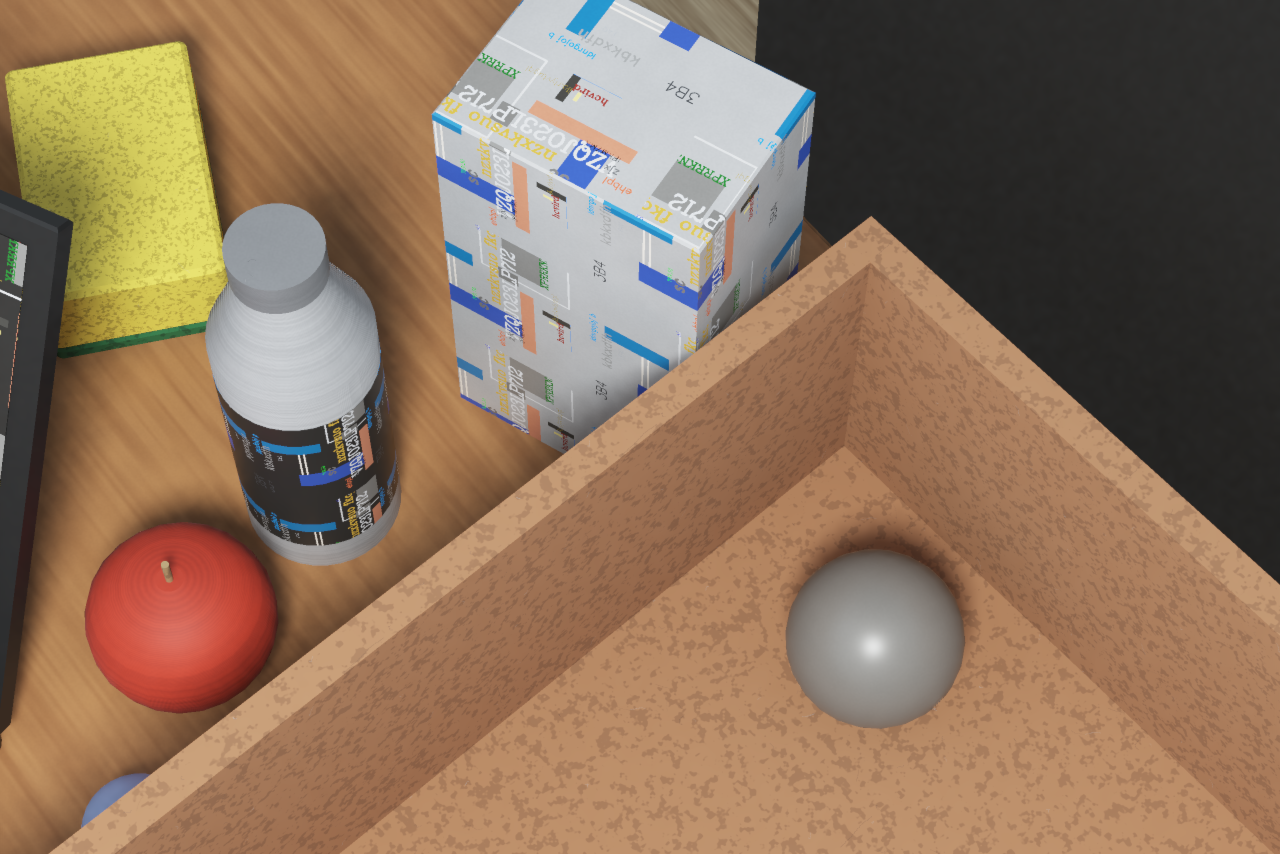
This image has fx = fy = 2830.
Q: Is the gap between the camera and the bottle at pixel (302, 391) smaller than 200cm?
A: Yes
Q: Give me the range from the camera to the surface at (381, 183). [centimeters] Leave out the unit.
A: 101.7
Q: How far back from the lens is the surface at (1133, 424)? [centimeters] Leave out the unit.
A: 154.2
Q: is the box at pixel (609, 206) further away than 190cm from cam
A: No
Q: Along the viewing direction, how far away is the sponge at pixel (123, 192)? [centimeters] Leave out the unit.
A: 96.8
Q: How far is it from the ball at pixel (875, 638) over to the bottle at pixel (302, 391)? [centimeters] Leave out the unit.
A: 19.1
